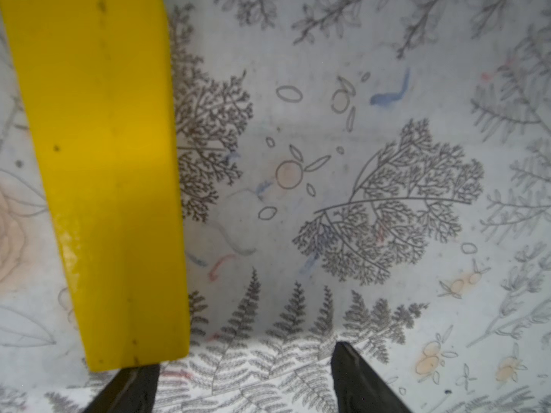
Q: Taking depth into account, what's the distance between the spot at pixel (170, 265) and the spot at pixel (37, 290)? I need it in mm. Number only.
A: 47
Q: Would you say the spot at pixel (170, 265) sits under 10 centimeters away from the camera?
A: yes
